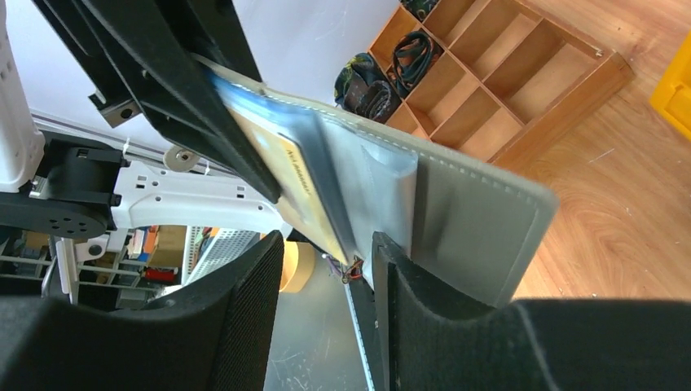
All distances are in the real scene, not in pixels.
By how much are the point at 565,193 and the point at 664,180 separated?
7.1cm

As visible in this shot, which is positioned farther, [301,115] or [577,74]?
[577,74]

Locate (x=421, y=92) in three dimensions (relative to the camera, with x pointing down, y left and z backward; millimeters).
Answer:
(-136, -107, -472)

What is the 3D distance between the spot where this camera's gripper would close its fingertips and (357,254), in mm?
19

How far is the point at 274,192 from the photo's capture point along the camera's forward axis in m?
0.164

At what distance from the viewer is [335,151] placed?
0.122m

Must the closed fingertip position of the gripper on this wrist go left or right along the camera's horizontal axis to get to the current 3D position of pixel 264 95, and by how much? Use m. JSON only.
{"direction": "left", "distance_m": 0.022}

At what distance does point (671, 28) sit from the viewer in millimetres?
297

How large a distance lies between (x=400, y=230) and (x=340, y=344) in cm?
45.6

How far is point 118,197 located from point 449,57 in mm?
416

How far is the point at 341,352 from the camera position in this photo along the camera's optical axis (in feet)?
1.718

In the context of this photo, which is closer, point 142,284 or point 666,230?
point 666,230

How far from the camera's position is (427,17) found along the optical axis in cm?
48.7

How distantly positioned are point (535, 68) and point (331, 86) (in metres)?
0.399

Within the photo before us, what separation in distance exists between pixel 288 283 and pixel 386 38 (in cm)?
45.1

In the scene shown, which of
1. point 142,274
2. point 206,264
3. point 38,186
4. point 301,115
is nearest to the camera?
point 301,115

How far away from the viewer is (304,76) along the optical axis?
668 mm

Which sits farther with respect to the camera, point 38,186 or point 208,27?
point 38,186

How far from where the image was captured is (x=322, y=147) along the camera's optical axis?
0.124 metres

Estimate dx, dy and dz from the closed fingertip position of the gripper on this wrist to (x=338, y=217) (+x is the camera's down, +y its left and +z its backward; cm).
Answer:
(-1.0, -0.4, 0.5)

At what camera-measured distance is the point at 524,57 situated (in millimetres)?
368

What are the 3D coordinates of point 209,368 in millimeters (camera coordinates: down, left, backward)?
(32, 24, -63)

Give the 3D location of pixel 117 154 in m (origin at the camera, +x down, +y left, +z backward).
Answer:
(-0.043, 0.244, -0.379)

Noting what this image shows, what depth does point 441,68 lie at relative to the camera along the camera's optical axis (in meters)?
0.451

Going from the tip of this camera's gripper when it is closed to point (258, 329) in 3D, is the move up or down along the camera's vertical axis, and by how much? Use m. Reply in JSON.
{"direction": "down", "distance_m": 0.019}

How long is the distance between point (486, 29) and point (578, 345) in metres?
0.476

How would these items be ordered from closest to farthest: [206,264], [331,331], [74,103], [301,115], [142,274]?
[301,115], [331,331], [74,103], [206,264], [142,274]
